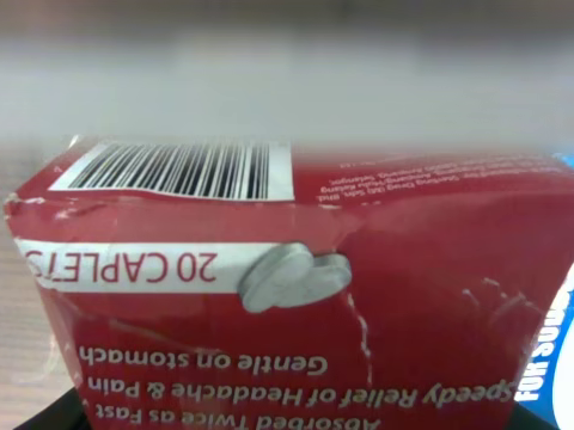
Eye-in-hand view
- In this picture, how far from the camera is point x=86, y=128?
A) 6 cm B) 2 cm C) 4 cm D) 10 cm
- D)
- If I'm looking through this camera, how far away is point x=413, y=83?
A) 20 cm B) 10 cm
- B)
- From the camera, how far is point x=344, y=111?
A) 7 cm B) 15 cm C) 10 cm
- C)
